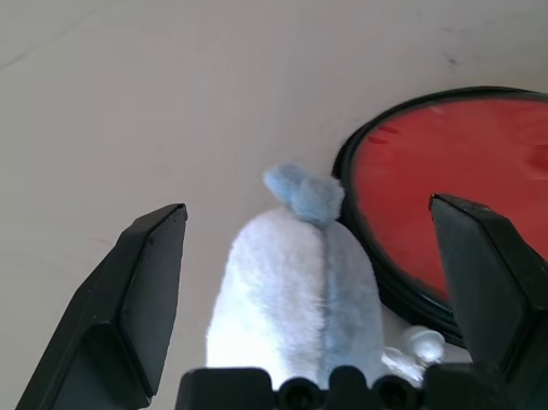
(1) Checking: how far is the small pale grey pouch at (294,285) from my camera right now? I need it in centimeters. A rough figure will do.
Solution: ~15 centimeters
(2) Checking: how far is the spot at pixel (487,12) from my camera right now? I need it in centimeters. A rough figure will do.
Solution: ~42 centimeters
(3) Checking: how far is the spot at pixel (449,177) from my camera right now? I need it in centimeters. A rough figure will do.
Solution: ~26 centimeters
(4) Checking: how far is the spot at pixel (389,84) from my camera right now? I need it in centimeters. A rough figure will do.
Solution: ~35 centimeters
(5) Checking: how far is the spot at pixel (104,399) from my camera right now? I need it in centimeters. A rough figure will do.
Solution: ~8 centimeters
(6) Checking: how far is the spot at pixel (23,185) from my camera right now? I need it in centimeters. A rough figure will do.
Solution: ~29 centimeters
